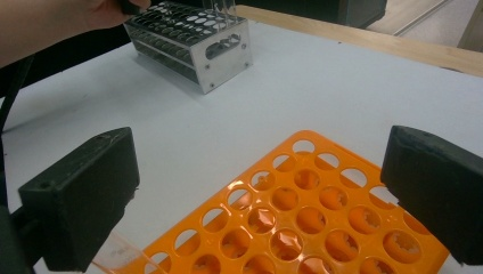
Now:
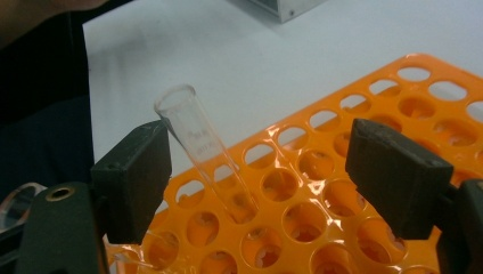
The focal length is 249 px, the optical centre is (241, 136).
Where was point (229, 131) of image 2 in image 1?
[162, 208]
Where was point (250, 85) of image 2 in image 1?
[179, 157]
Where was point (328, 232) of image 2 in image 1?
out of view
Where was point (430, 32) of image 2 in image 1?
[319, 99]
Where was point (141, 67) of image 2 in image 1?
[67, 147]
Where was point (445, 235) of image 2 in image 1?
on the gripper
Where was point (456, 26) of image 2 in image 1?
[336, 94]
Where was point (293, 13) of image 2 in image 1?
[213, 85]
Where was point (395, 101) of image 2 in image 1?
[292, 174]
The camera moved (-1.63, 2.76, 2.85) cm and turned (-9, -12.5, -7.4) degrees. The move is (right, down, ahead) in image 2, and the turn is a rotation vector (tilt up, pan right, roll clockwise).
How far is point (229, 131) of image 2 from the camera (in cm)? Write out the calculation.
Match in image 1: (162, 208)
Lens distortion: small
Without the rotation = (162, 208) rotated by (9, 12.5, 7.4) degrees = (215, 158)
Disparity in y = 158 - 131 = 27 px
Pixels from centre = 158 - 136 = 22 px
Depth = (focal length * move down - pixels from centre * move ahead) / disparity = (249 * 2.76 - 22 * 2.85) / 27 = (687.24 - 62.7) / 27 = 624.54 / 27 = 23.1 cm
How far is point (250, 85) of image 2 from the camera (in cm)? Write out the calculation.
Match in image 1: (179, 157)
Lens distortion: small
Without the rotation = (179, 157) rotated by (9, 12.5, 7.4) degrees = (235, 113)
Disparity in y = 113 - 85 = 28 px
Pixels from centre = 113 - 136 = -23 px
Depth = (focal length * move down - pixels from centre * move ahead) / disparity = (249 * 2.76 - (-23) * 2.85) / 28 = (687.24 - (-65.55)) / 28 = 752.79 / 28 = 26.9 cm
